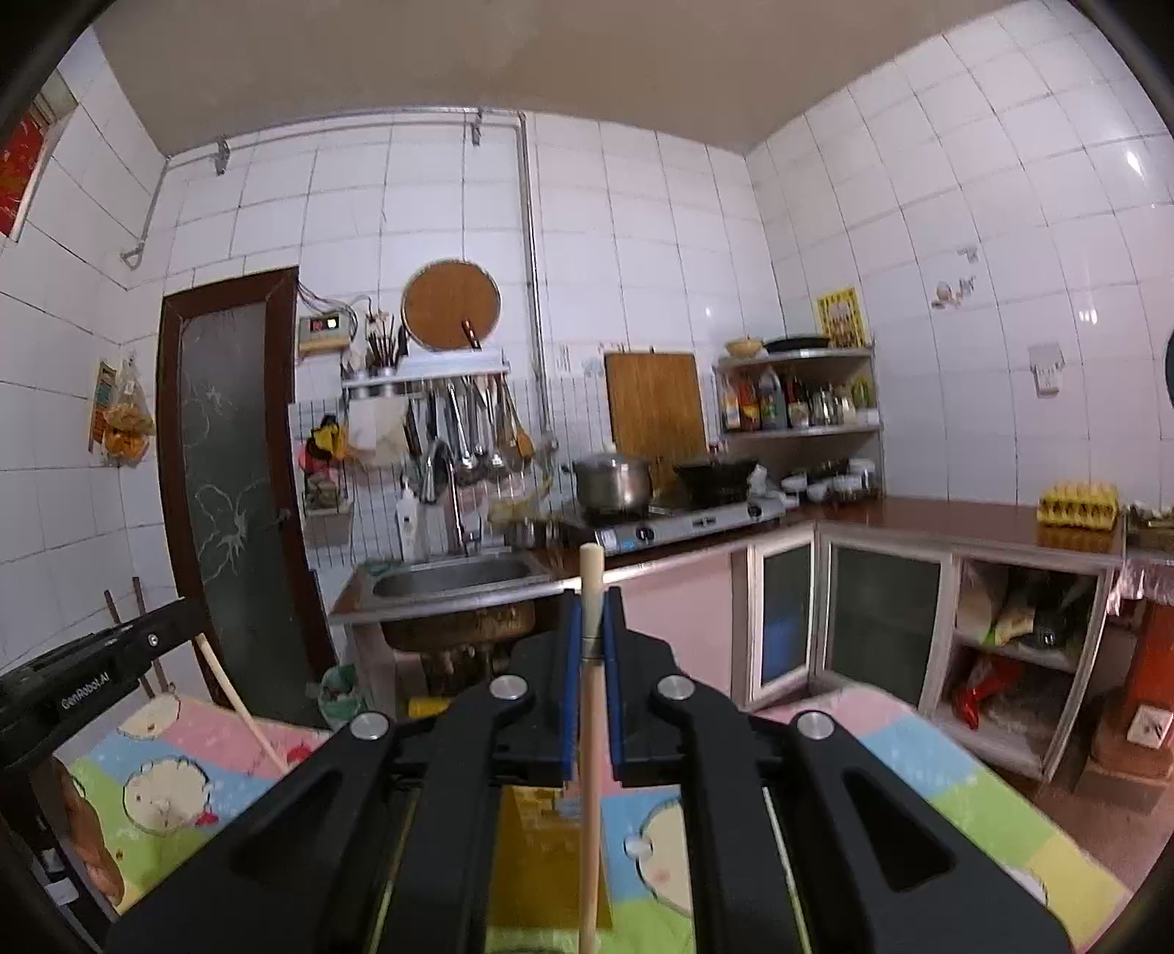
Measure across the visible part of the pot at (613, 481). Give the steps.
Actual span: about 23.6 cm
Edges: (575, 482), (651, 482)
Apparent span = 651 - 575 = 76 px
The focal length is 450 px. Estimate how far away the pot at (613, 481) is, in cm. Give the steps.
Depth = focal length * actual span / apparent span = 450 * 23.6 / 76 = 139.7 cm
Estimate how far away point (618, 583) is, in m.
1.232
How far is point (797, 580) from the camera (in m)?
1.435
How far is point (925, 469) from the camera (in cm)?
149.5
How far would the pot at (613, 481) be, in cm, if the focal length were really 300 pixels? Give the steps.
Depth = focal length * actual span / apparent span = 300 * 23.6 / 76 = 93.2 cm
